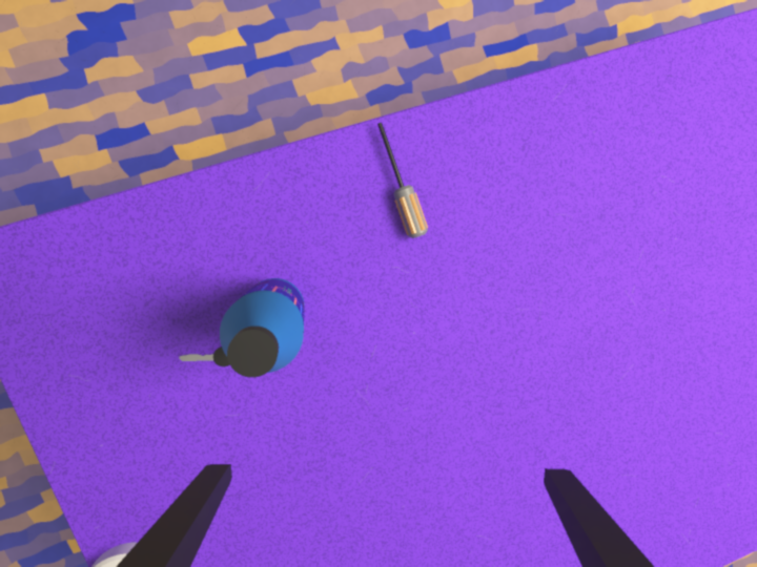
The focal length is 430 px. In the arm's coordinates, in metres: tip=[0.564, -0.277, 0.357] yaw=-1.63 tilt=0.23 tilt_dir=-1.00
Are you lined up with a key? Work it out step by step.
Key: pixel (215, 357)
Spot straight below the gripper: (324, 294)
Error right in the image ≈ -0.113 m
Error up in the image ≈ -0.063 m
Image right, in the arm's axes = (cos(yaw), sin(yaw)) = (cos(-1.63), sin(-1.63)) = (-0.059, -0.998)
Image up, in the arm's axes = (-sin(yaw), cos(yaw)) = (0.998, -0.059)
Move = error right × image right + error up × image up = -0.113 × (-0.059, -0.998) + (-0.063) × (0.998, -0.059) = (-0.056, 0.116) m
Target = tip + move = (0.564, -0.277) + (-0.056, 0.116) = (0.508, -0.161) m
Length of the move = √((-0.056)² + 0.116²) = 0.129 m
Lined up (within 0.02 m)? 0.129 ≥ 0.02, so no
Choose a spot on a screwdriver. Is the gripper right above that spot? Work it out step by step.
Screwdriver: pixel (406, 198)
Spot straight below the gripper: (324, 294)
Error right in the image ≈ 0.083 m
Error up in the image ≈ 0.100 m
Image right, in the arm's axes = (cos(yaw), sin(yaw)) = (cos(-1.63), sin(-1.63)) = (-0.059, -0.998)
Image up, in the arm's axes = (-sin(yaw), cos(yaw)) = (0.998, -0.059)
Move = error right × image right + error up × image up = 0.083 × (-0.059, -0.998) + 0.100 × (0.998, -0.059) = (0.095, -0.089) m
Target = tip + move = (0.564, -0.277) + (0.095, -0.089) = (0.659, -0.366) m
Length of the move = √(0.095² + (-0.089)²) = 0.130 m
Lined up (within 0.02 m)? 0.130 ≥ 0.02, so no
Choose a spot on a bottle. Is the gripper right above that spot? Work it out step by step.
Bottle: pixel (270, 316)
Spot straight below the gripper: (324, 294)
Error right in the image ≈ -0.043 m
Error up in the image ≈ 0.004 m
Image right, in the arm's axes = (cos(yaw), sin(yaw)) = (cos(-1.63), sin(-1.63)) = (-0.059, -0.998)
Image up, in the arm's axes = (-sin(yaw), cos(yaw)) = (0.998, -0.059)
Move = error right × image right + error up × image up = -0.043 × (-0.059, -0.998) + 0.004 × (0.998, -0.059) = (0.007, 0.043) m
Target = tip + move = (0.564, -0.277) + (0.007, 0.043) = (0.571, -0.234) m
Length of the move = √(0.007² + 0.043²) = 0.044 m
Lined up (within 0.02 m)? 0.044 ≥ 0.02, so no
